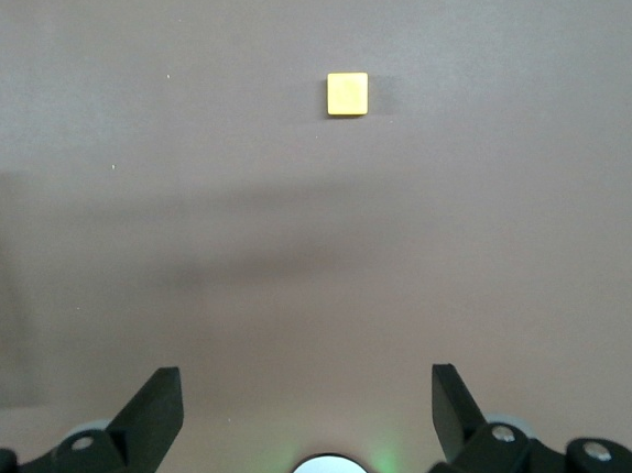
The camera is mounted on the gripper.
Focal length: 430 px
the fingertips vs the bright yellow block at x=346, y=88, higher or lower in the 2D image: lower
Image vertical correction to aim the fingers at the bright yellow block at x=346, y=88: up
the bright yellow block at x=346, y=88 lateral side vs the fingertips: right
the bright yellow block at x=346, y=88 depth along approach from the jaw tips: 0.39 m
